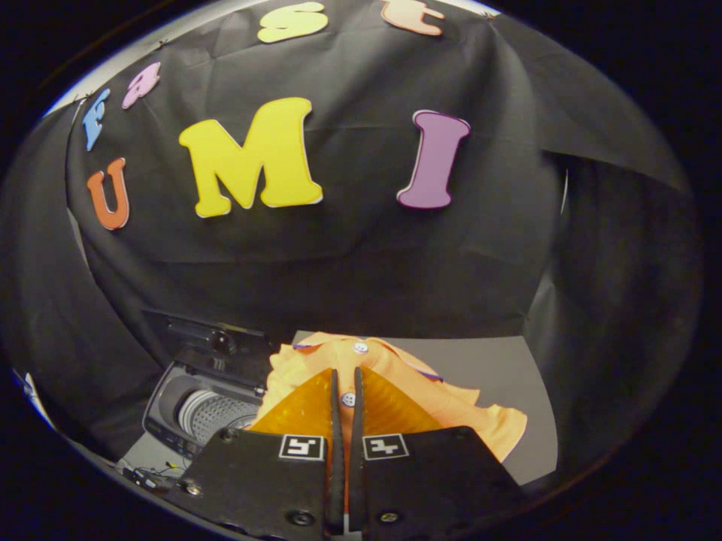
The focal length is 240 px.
Point column 308, row 159 vs point column 228, row 357, which is nearer the lens?

The nearer one is point column 228, row 357.

depth of point column 438, row 204

Depth: 20.7 inches.

Range to point column 339, row 216?

Depth: 22.1 inches.

Please tell me whether point column 171, row 326 or point column 374, row 194 is farther from the camera.

Point column 374, row 194 is deeper.

